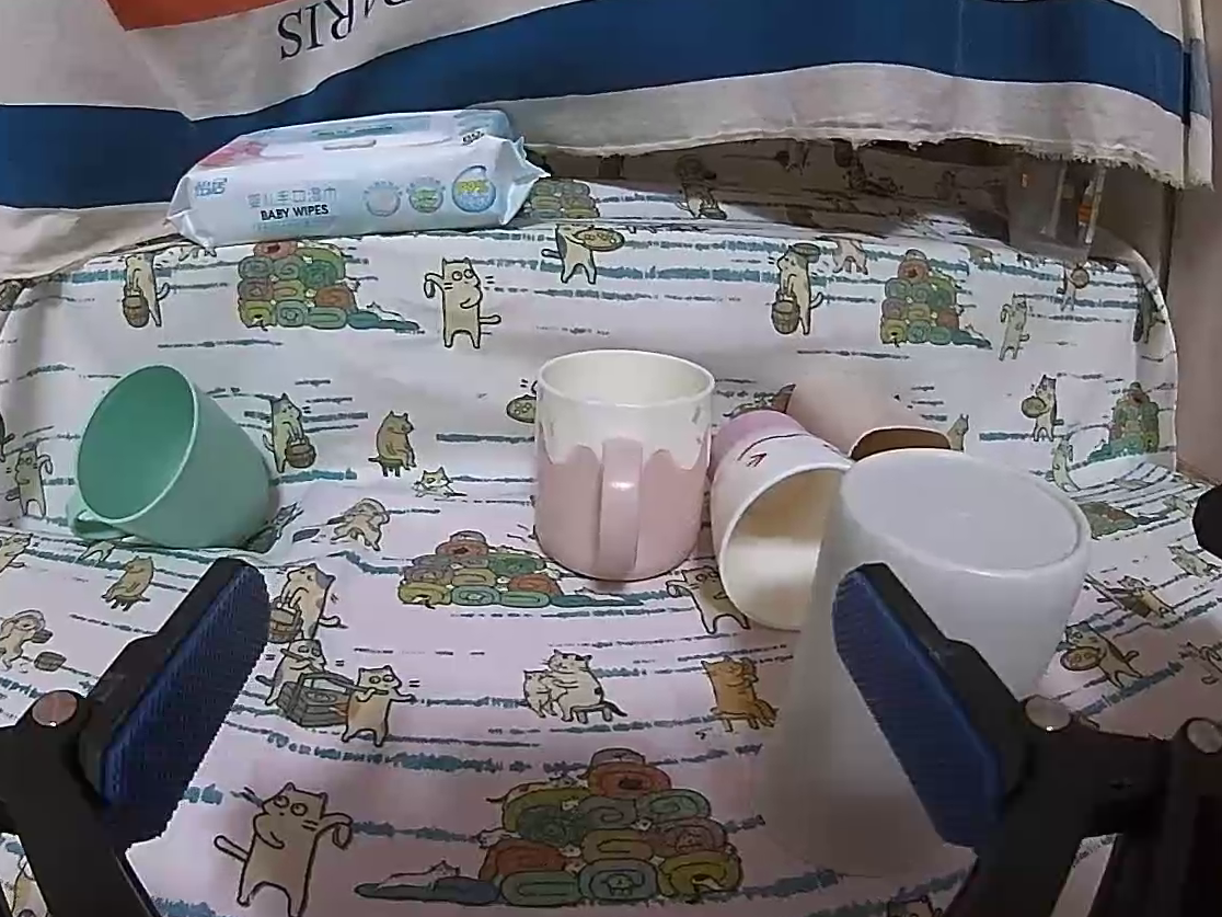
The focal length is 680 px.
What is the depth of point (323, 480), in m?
0.392
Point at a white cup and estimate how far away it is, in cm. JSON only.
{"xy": [990, 546], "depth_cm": 12.8}
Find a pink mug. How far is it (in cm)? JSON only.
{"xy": [625, 422], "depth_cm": 27.6}
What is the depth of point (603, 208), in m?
0.454
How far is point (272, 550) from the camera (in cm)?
32.9
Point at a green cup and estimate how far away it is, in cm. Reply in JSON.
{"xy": [145, 451], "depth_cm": 33.1}
